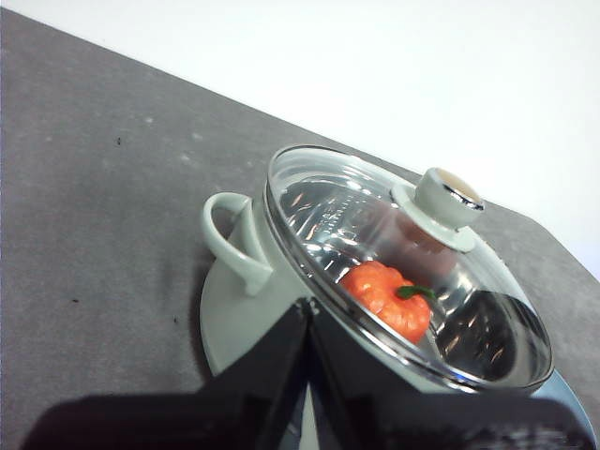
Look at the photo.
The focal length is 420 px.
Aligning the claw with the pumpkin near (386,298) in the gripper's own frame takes 5.9 centimeters right and 8.9 centimeters down.
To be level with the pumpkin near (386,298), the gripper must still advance 16.1 centimeters.
